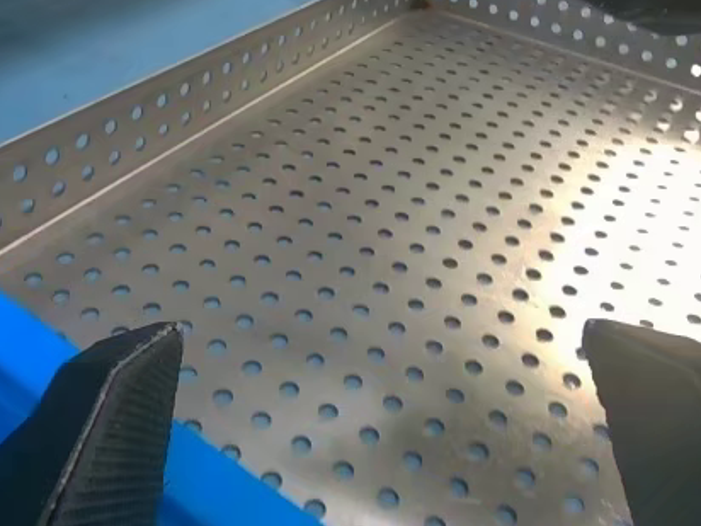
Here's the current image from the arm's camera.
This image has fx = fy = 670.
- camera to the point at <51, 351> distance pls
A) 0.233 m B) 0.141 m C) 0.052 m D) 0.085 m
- B
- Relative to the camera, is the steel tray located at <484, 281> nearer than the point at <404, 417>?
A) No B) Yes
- A
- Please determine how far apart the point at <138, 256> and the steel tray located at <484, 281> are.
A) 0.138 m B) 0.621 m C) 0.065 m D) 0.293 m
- A
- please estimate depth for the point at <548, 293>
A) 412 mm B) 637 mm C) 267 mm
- C
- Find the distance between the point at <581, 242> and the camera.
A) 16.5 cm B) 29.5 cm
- B
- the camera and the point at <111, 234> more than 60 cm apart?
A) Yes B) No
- B
